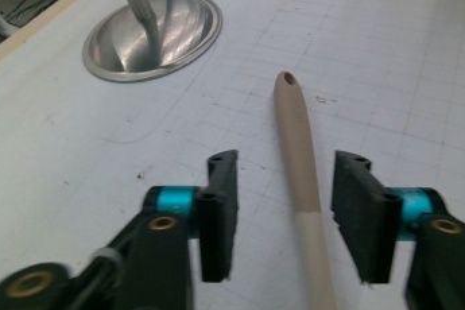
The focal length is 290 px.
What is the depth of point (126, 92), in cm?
26.1
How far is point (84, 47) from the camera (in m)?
0.302
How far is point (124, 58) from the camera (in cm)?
28.0
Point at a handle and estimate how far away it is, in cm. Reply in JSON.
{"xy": [302, 167], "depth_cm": 18.6}
